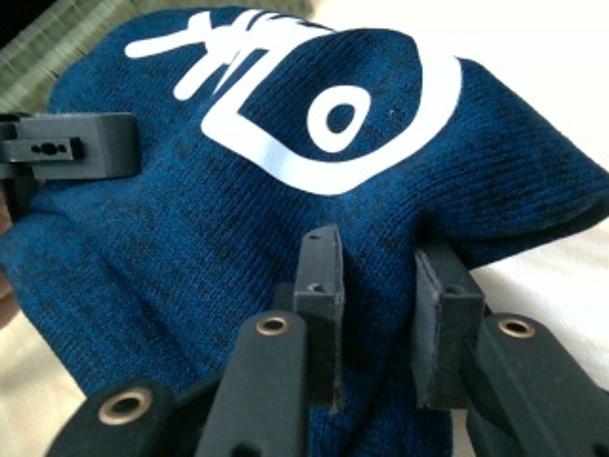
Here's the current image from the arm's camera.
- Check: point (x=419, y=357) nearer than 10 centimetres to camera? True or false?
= True.
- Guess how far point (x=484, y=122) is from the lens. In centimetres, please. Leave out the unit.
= 8.4
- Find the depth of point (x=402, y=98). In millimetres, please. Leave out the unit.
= 96
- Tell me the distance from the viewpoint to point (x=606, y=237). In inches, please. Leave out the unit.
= 6.1
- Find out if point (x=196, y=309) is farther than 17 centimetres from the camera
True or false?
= False.
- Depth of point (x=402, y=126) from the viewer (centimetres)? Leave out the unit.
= 9.4
